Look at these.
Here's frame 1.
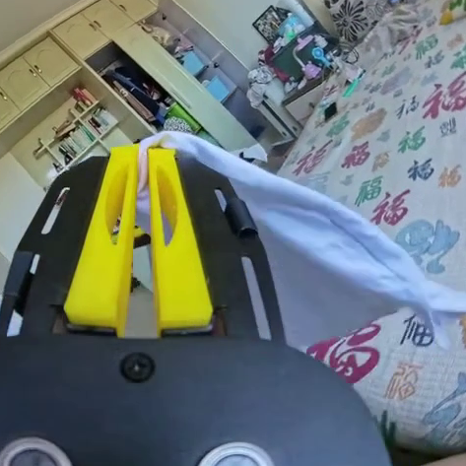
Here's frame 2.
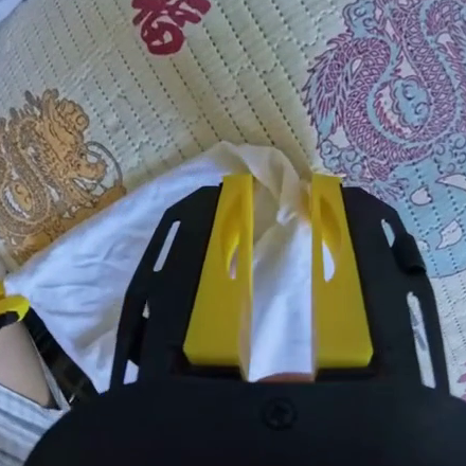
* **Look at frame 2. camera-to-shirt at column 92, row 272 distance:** 0.24 m
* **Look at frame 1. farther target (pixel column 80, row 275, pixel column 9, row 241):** Pixel column 9, row 241
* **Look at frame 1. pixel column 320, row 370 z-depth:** 0.06 m
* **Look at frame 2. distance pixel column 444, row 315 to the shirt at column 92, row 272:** 0.29 m
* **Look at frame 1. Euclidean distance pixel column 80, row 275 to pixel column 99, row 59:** 3.44 m
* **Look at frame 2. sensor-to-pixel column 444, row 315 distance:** 0.19 m
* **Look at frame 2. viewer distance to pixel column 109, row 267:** 0.24 m
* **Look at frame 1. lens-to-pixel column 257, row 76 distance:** 2.40 m
